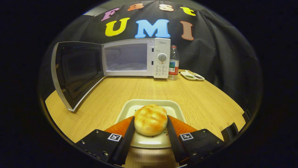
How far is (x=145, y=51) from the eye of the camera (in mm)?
348

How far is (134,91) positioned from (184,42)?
2.330 feet

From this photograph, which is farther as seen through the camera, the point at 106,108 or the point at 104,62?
the point at 104,62

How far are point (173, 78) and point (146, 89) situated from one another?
18.9cm

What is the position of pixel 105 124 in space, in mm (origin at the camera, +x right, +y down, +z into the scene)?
(-111, 105, 139)

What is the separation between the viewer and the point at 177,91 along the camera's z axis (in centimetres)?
30.4

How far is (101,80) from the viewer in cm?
40.7

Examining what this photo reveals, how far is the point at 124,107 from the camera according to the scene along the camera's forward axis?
0.18 metres

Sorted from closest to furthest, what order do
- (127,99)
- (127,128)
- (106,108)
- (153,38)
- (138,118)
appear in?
(127,128) < (138,118) < (106,108) < (127,99) < (153,38)

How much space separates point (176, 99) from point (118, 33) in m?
0.86

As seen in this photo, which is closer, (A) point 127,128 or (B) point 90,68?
(A) point 127,128

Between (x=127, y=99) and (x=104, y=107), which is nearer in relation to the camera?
(x=104, y=107)

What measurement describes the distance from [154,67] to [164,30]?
534mm

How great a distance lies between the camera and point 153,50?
0.34 meters

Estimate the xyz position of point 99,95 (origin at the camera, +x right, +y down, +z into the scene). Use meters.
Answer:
(-0.206, 0.040, 0.254)

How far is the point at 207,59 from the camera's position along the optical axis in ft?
1.89

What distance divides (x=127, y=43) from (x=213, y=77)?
0.85 metres

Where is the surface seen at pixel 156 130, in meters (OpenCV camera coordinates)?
(0.008, 0.076, 0.100)

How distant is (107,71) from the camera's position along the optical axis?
1.330 feet

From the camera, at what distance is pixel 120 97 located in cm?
25.0

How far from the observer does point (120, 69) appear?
1.362 feet

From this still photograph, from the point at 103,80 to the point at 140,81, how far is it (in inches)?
9.41

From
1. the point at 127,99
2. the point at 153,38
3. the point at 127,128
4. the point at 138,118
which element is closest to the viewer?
the point at 127,128
